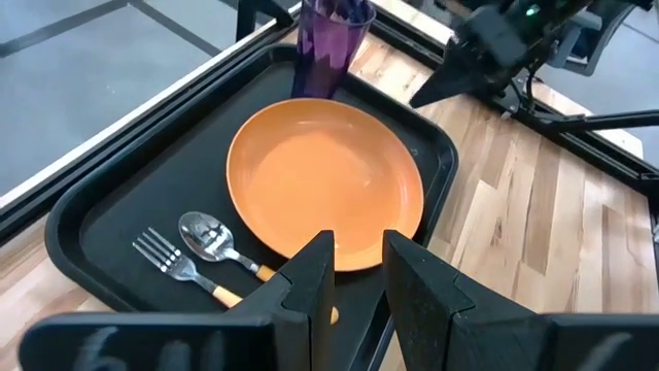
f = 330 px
**What's the depth of point [411, 196] in this frame?
1) 25.2 inches
2) 36.3 inches
3) 17.5 inches**
3) 17.5 inches

**What's the distance between point [223, 91] and point [29, 240]?
1) 11.1 inches
2) 5.7 inches**
1) 11.1 inches

**Guess how far point [157, 268] is from the lens.
1) 2.8 inches
2) 13.3 inches
3) 29.0 inches
4) 6.1 inches**
2) 13.3 inches

**please estimate depth for point [223, 91]
1) 7.2 inches
2) 11.6 inches
3) 4.5 inches
4) 18.7 inches**
4) 18.7 inches

**How far apart, point to point, are point [411, 196] and point [35, 300]?
1) 30.9 inches
2) 16.2 inches
3) 58.9 inches**
2) 16.2 inches

